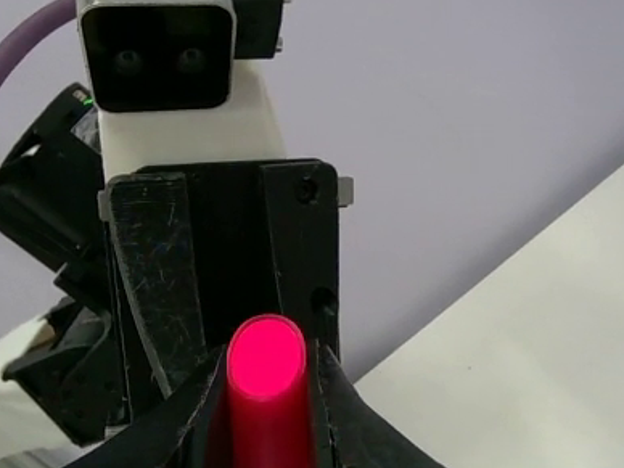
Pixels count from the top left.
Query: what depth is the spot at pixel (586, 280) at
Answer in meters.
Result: 0.520
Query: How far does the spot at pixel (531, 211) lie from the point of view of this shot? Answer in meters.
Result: 0.681
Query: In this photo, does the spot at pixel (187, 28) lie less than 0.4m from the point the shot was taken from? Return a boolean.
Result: True
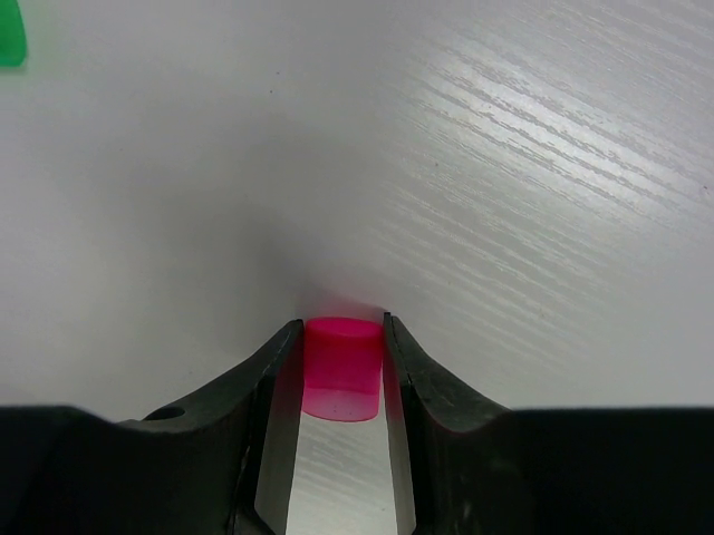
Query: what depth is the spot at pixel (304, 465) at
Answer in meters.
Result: 0.166
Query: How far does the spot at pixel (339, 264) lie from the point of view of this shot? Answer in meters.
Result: 0.145
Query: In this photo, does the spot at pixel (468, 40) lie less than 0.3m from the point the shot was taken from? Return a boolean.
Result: True
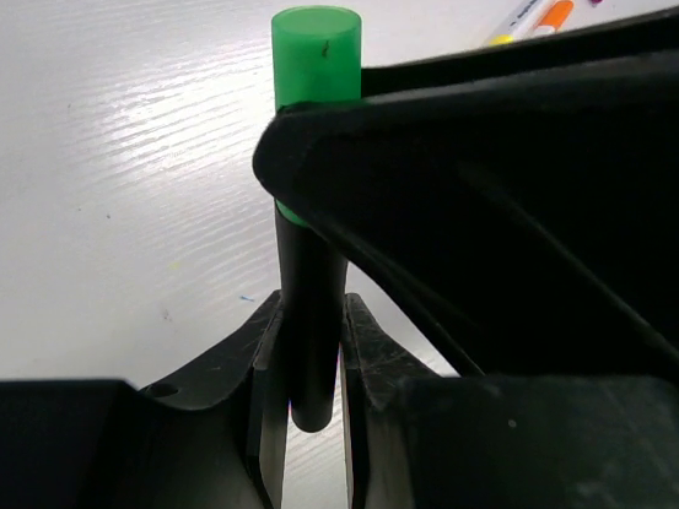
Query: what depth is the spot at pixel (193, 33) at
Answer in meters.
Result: 0.222
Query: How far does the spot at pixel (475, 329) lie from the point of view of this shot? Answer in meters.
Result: 0.079
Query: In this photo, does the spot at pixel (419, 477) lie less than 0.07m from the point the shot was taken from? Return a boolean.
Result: True
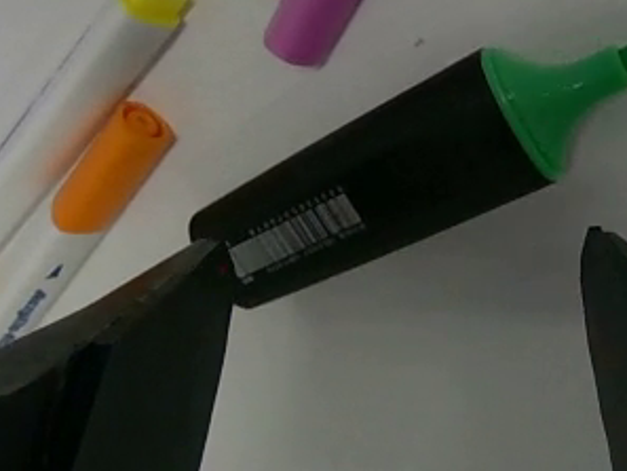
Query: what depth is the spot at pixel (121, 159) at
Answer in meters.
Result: 0.176
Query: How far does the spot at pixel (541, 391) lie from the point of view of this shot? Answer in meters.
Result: 0.178
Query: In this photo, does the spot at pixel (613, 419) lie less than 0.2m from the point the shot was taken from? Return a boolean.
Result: True
